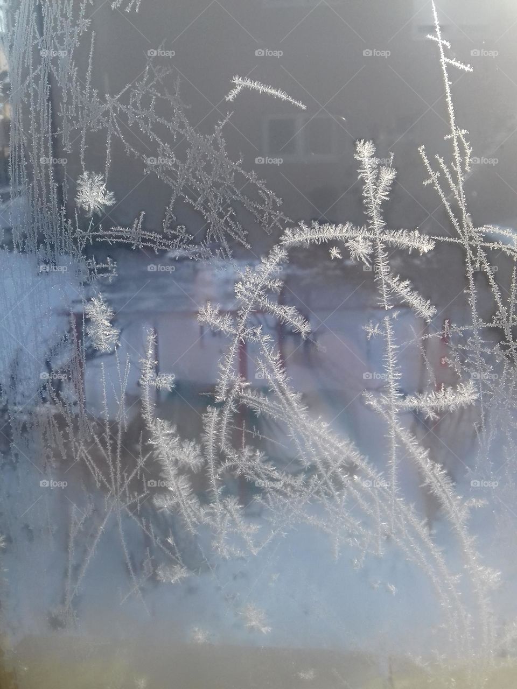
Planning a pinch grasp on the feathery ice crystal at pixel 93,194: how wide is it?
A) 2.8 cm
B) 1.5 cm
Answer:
B
